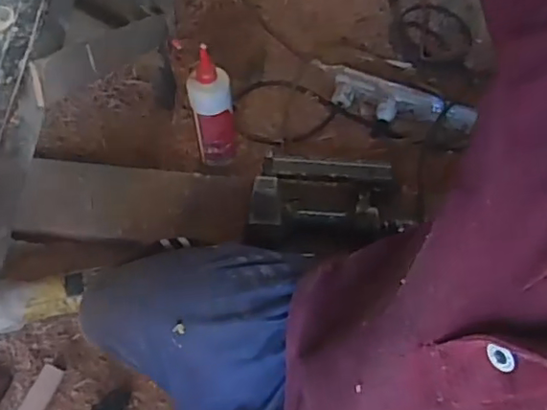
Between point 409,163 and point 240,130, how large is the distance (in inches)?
12.24

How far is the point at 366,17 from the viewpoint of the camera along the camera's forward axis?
3.899 ft

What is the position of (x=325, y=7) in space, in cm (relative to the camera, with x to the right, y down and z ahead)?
(10.8, -41.4, 120.1)

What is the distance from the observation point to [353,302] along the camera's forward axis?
0.55 m

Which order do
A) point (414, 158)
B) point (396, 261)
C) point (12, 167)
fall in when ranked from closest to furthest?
point (12, 167)
point (396, 261)
point (414, 158)

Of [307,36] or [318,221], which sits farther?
[307,36]

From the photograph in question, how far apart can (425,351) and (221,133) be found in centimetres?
69.8

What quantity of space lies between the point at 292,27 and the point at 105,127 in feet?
1.43

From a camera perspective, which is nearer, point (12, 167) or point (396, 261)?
point (12, 167)

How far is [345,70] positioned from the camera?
1.09 metres

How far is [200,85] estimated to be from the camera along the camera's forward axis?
878 mm

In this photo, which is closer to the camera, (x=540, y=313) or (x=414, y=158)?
(x=540, y=313)

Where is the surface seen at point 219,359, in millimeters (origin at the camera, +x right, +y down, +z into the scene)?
(-59, 169, 623)

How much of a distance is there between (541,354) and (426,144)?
84.8 centimetres

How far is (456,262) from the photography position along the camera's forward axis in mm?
293

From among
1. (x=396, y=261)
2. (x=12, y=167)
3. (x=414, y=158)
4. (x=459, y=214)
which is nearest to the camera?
(x=459, y=214)

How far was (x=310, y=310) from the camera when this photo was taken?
55.2 centimetres

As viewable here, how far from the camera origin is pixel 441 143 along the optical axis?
3.392 ft

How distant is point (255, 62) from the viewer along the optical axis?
3.774ft

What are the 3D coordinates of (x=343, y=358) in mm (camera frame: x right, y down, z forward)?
(48, 105, 394)

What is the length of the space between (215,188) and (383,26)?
522 mm

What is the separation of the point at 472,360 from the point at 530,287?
1.82 inches

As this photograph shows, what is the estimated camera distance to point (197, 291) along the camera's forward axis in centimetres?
64.5
